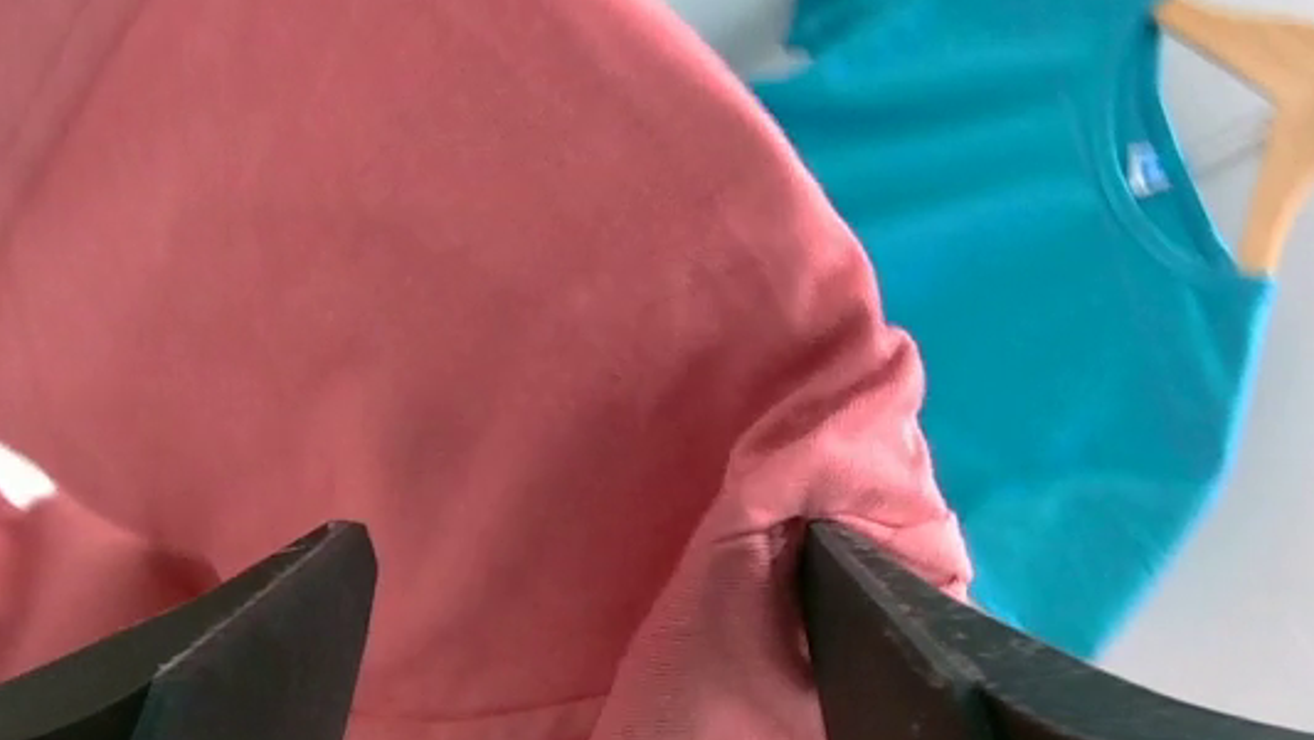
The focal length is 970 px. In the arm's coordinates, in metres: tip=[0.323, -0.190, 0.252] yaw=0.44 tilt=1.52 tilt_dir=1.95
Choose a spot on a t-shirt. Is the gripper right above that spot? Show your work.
T-shirt: pixel (306, 196)
Spot straight below the gripper: (580, 538)
Error right in the image: about -0.046 m
Error up in the image: about 0.056 m
Image right, in the arm's axes = (cos(yaw), sin(yaw)) = (cos(0.44), sin(0.44)) = (0.905, 0.426)
Image up, in the arm's axes = (-sin(yaw), cos(yaw)) = (-0.426, 0.905)
Move = error right * image right + error up * image up = -0.046 * (0.905, 0.426) + 0.056 * (-0.426, 0.905) = (-0.065, 0.031) m
Goal = tip + move = (0.323, -0.190) + (-0.065, 0.031) = (0.258, -0.159) m
Length of the move = sqrt((-0.065)^2 + 0.031^2) = 0.072 m
Lined up (within 0.02 m)? 0.072 >= 0.02, so no
